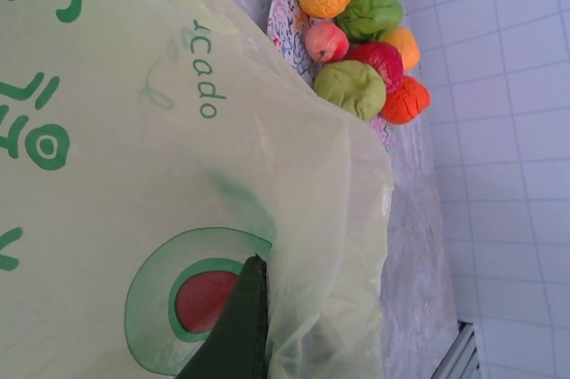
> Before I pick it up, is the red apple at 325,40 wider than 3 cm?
Yes.
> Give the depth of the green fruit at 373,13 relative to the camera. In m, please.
0.412 m.
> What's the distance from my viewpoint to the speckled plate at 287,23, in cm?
38.5 cm.
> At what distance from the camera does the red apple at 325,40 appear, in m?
0.374 m.
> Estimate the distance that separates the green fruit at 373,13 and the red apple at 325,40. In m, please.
0.079 m.
